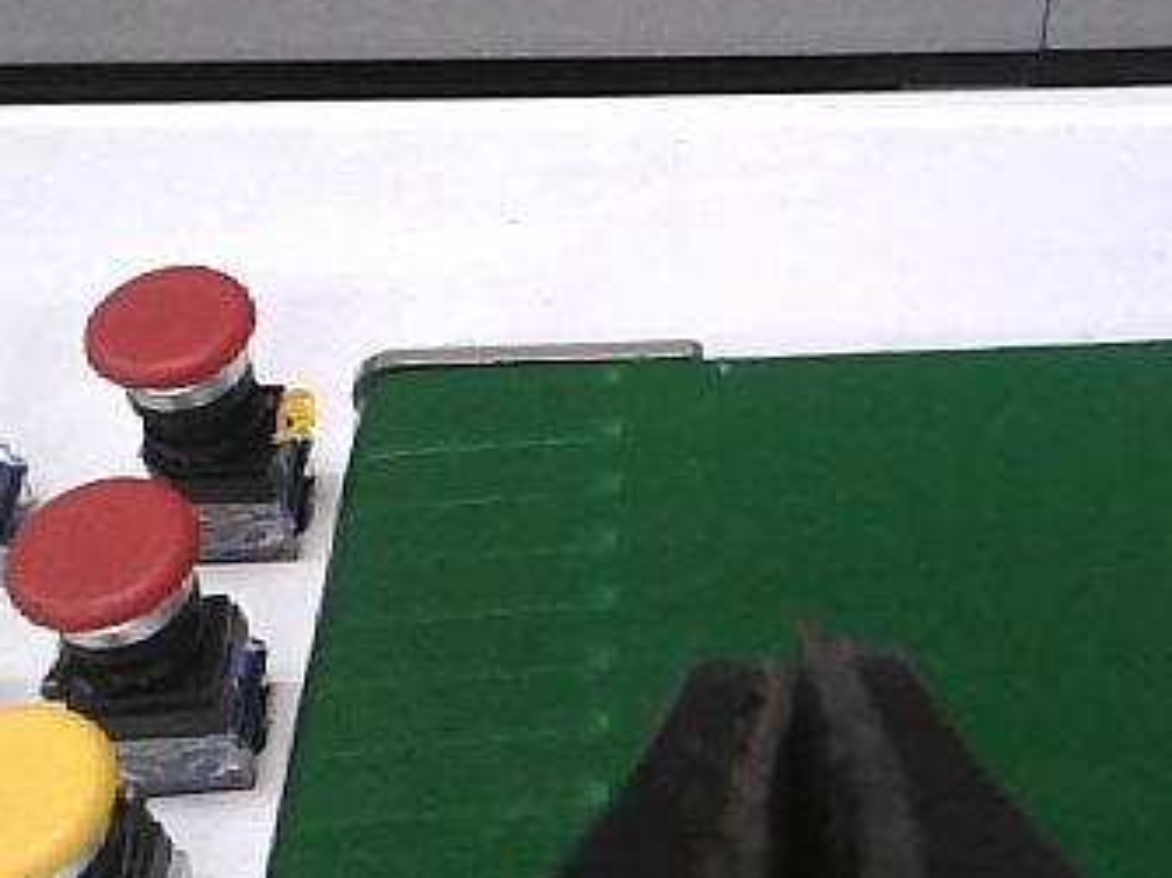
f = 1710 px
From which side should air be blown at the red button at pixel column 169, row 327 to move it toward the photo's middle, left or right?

Left.

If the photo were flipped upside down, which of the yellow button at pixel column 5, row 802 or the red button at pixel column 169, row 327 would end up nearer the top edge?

The yellow button.

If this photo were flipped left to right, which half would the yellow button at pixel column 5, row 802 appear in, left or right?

Right.

